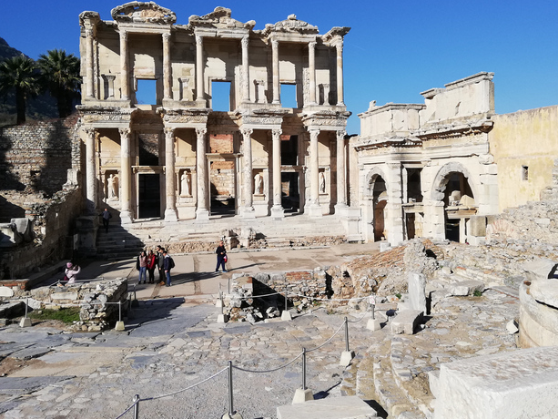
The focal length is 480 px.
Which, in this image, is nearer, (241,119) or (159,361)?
(159,361)

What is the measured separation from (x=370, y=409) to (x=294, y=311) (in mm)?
7298

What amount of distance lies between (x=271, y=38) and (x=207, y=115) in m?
5.90

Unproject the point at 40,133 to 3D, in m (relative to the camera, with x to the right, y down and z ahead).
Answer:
(-17.47, -5.59, 35.65)

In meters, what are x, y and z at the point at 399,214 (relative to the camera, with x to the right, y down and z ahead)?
(5.20, 0.21, 20.35)

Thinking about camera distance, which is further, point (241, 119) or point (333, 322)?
point (241, 119)

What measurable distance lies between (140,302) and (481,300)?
920 cm

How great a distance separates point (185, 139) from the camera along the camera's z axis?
28.0 metres

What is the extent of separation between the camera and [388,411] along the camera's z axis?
5695 millimetres

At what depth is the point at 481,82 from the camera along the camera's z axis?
15.6m

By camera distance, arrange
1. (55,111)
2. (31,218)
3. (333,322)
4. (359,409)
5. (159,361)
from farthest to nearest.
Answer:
(55,111), (31,218), (333,322), (159,361), (359,409)

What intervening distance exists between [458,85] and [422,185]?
456 centimetres

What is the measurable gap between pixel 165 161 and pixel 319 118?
942cm

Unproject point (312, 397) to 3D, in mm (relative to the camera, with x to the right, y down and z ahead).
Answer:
(440, 2437, 6197)

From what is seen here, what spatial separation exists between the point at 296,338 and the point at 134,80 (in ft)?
71.6

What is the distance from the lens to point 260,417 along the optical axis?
19.0ft

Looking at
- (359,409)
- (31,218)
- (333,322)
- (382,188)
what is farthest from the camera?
(382,188)

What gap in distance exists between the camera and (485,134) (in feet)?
51.6

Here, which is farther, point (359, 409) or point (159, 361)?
point (159, 361)

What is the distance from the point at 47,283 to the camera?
1626 cm

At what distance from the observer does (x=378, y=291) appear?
45.3 ft

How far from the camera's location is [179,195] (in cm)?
2787

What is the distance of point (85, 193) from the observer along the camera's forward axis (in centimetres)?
2694
